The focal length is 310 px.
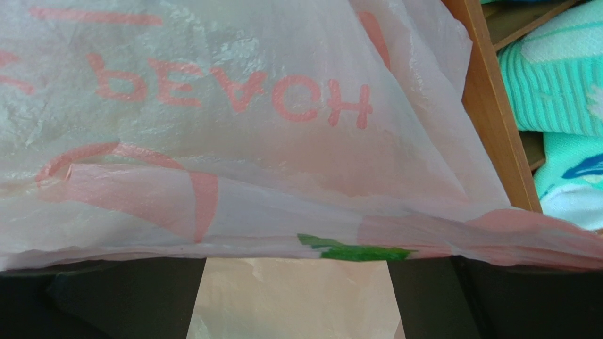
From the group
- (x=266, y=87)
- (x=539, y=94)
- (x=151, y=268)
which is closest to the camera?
(x=151, y=268)

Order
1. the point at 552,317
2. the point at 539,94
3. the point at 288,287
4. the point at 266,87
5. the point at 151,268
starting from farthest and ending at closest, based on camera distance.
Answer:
the point at 288,287 > the point at 539,94 > the point at 266,87 > the point at 151,268 > the point at 552,317

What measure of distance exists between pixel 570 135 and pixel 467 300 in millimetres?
168

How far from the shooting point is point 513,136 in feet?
0.602

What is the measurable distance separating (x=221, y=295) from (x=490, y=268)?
0.248m

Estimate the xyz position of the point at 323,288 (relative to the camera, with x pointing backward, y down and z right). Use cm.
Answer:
(-28.0, 10.9, 2.1)

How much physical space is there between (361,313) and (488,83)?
235 mm

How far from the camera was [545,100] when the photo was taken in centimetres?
16.6

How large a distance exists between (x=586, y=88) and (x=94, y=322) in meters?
0.213

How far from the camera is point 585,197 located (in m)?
0.221

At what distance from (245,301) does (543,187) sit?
253 millimetres

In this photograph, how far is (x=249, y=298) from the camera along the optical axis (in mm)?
275

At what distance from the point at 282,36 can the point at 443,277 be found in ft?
0.404

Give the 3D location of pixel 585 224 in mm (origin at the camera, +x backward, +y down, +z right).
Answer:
(-222, 40, 207)

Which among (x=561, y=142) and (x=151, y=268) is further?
(x=561, y=142)

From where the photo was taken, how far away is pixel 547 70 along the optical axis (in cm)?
15.4

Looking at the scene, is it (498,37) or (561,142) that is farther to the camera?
(561,142)

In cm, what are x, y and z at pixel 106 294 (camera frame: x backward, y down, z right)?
(-6.6, 2.8, -4.3)

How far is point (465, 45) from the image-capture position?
15.9 centimetres

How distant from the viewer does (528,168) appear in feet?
0.635

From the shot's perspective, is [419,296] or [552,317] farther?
[419,296]

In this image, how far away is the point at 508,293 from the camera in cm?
5.9

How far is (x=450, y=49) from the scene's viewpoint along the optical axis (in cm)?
15.8
